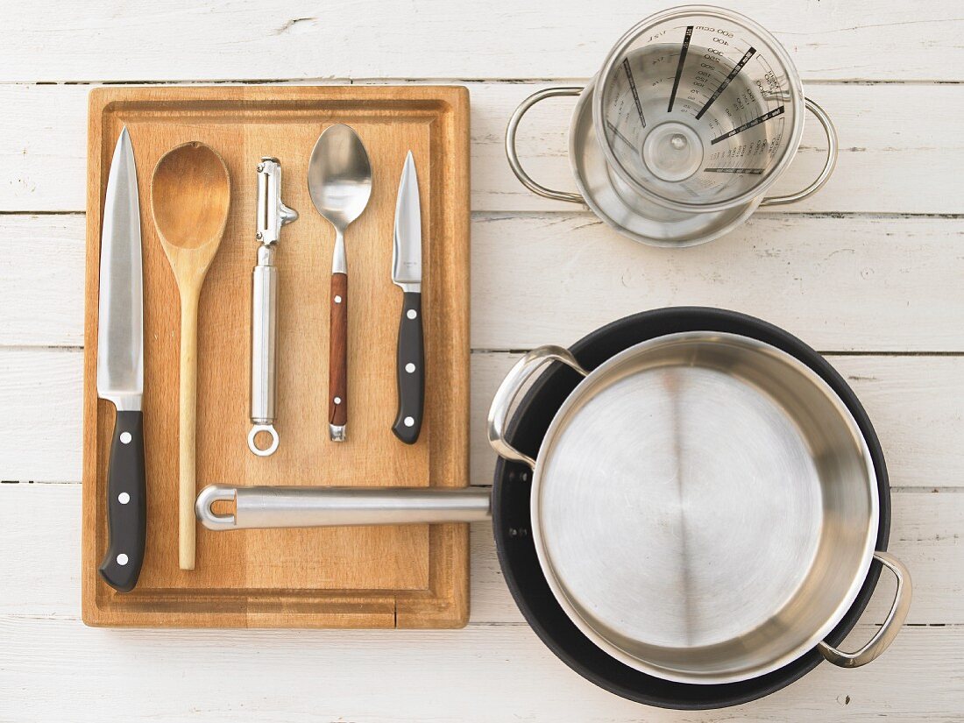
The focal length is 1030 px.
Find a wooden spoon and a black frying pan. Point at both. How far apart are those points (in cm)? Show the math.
Wooden spoon: at (191, 260), depth ≈ 73.1 cm
Black frying pan: at (524, 547), depth ≈ 70.0 cm
Gap in the image plane ≈ 30.8 cm
Depth gap = 73.1 - 70.0 = 3.1 cm
Total distance = sqrt(gap in the image plane^2 + depth gap^2) = sqrt(30.8^2 + 3.1^2) = 31.0 cm
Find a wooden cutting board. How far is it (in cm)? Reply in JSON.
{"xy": [301, 421], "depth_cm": 73.8}
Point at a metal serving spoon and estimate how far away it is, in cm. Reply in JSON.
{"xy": [339, 211], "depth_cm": 73.6}
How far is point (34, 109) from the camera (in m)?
0.767
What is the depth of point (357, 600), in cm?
74.4
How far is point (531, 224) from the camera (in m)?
0.760
